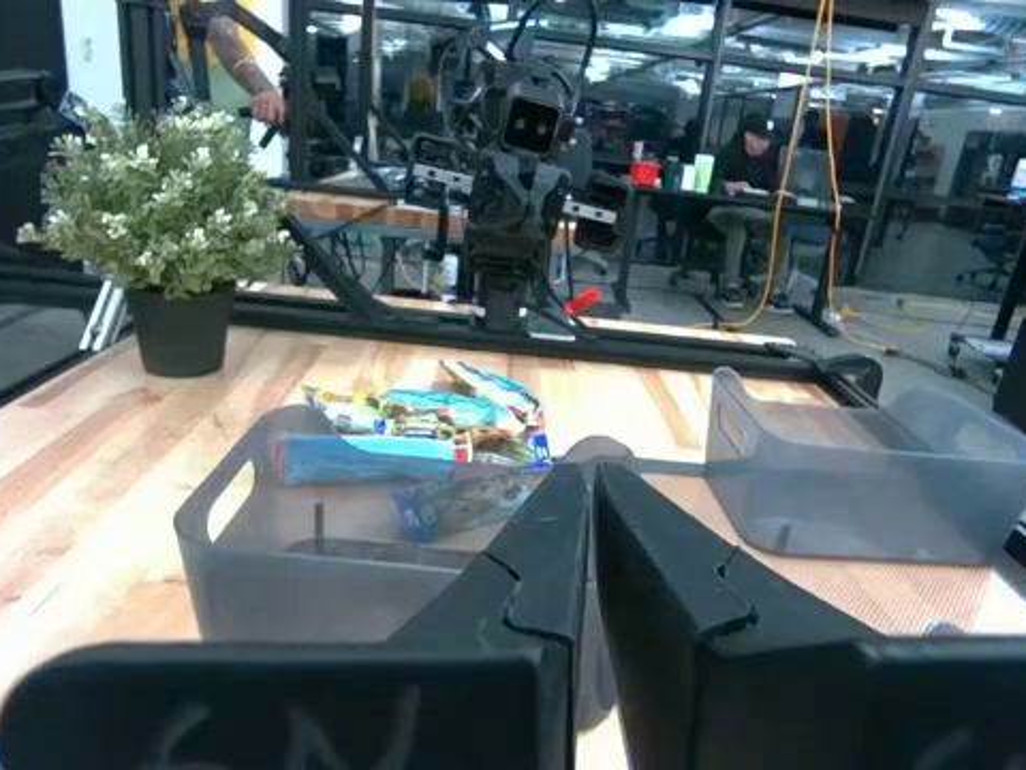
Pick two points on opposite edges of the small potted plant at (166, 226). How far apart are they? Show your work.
Real span ≈ 14.6 cm
Edge pixels: (112, 280), (248, 146)
Span in pixels = √((248 - 112)² + (280 - 146)²) = 191 px
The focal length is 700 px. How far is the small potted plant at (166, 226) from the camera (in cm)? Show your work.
Distance from the camera = focal length × real span / span in pixels = 700 × 14.6 / 191 = 53.5 cm
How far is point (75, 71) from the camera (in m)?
2.84
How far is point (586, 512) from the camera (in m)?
0.09
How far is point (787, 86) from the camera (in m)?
4.45
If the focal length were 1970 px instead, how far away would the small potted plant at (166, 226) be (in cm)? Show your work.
Distance from the camera = focal length × real span / span in pixels = 1970 × 14.6 / 191 = 150.6 cm
